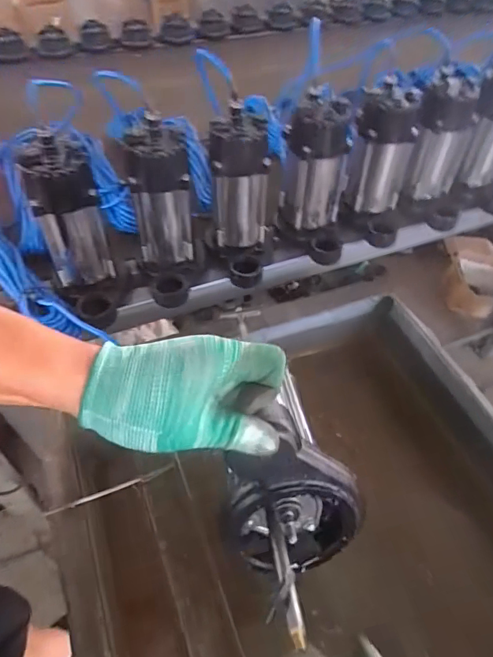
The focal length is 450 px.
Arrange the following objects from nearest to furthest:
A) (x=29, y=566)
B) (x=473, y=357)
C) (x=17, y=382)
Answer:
1. (x=17, y=382)
2. (x=29, y=566)
3. (x=473, y=357)

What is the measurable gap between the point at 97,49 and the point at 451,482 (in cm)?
151.2

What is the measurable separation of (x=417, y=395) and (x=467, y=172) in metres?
0.45

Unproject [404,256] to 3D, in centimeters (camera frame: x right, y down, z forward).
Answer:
(67.3, -30.8, 189.8)

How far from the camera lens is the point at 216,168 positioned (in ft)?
2.12

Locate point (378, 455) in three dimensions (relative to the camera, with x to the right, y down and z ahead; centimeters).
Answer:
(25.2, 24.2, 85.3)

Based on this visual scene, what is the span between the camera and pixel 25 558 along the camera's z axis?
3.897 feet

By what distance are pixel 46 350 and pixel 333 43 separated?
177.1 cm

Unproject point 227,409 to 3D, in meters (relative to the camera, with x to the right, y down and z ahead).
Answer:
(-0.013, 0.054, 0.300)

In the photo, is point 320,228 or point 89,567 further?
point 320,228

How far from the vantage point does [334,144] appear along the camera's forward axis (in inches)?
26.87

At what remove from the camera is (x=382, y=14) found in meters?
1.59

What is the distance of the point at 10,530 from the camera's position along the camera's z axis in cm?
121.1

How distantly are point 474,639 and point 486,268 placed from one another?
1410 millimetres

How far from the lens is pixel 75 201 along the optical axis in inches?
23.46

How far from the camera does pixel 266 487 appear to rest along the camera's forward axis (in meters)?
0.34

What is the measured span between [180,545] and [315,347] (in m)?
0.43

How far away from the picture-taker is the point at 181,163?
2.021 feet

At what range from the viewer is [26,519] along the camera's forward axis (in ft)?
4.05

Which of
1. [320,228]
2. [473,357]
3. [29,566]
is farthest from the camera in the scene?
[473,357]

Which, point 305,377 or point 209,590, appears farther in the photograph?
point 305,377

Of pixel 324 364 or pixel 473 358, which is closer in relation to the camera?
pixel 324 364

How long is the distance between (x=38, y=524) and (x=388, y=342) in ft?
3.46
